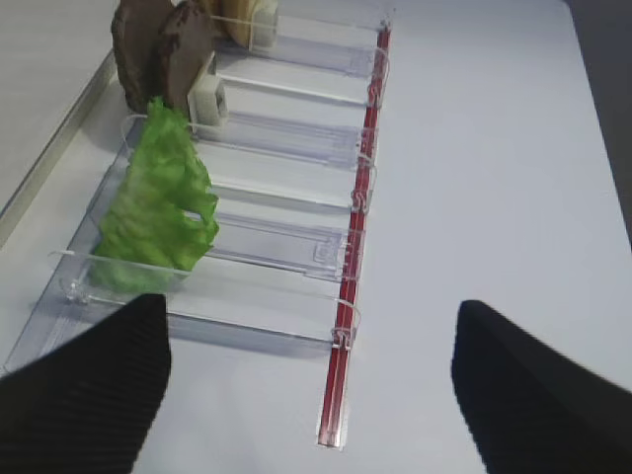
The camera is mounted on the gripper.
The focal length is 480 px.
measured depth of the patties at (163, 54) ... 31 centimeters
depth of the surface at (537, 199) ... 38 centimeters
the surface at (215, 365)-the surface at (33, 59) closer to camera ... the surface at (215, 365)
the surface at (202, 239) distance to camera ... 28 centimeters
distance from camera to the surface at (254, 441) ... 27 centimeters
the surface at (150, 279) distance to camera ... 30 centimeters
